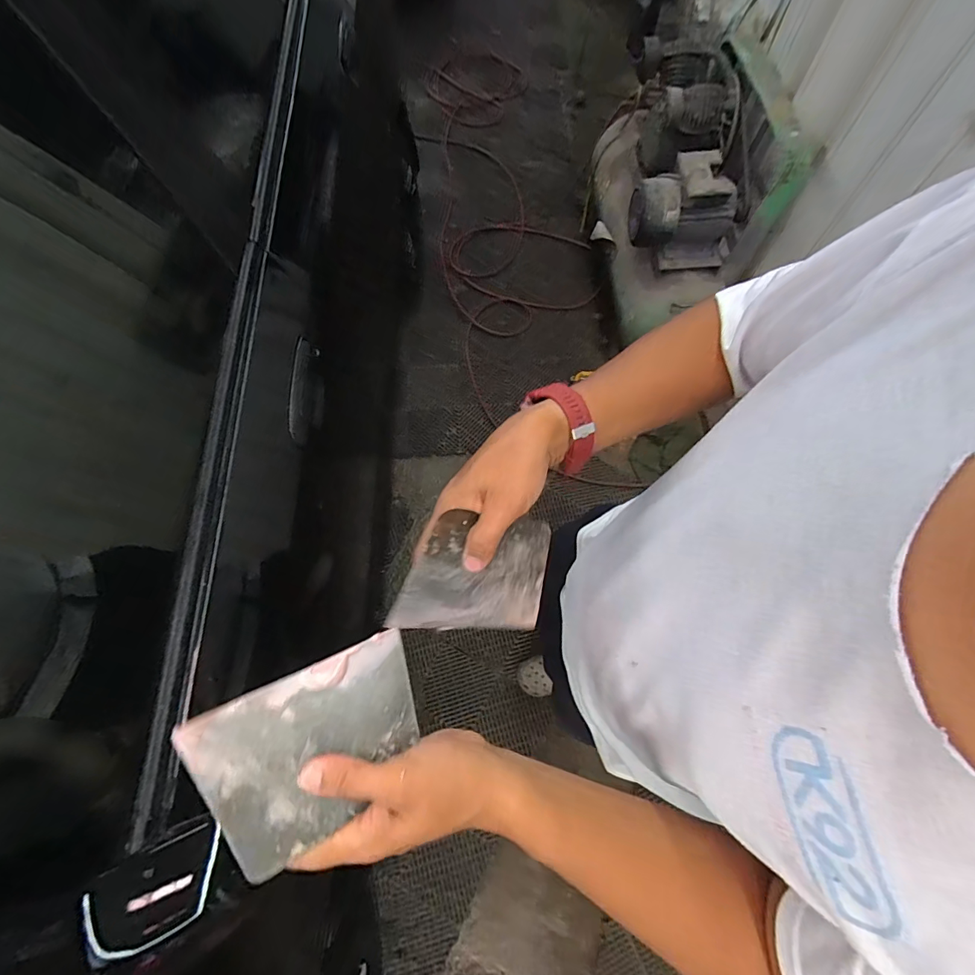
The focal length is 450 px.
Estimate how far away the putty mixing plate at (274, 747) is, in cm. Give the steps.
Opposite edges: (190, 779), (408, 670)
Actual size ≈ 16.4 cm
Size in pixels = √((408 - 190)² + (779 - 670)²) = 244 px
Depth = focal length × actual size / size in pixels = 450 × 16.4 / 244 = 30.2 cm
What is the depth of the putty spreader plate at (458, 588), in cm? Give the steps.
Opposite edges: (386, 626), (548, 526)
Actual size ≈ 15.9 cm
Size in pixels = √((548 - 386)² + (626 - 526)²) = 190 px
Depth = focal length × actual size / size in pixels = 450 × 15.9 / 190 = 37.7 cm
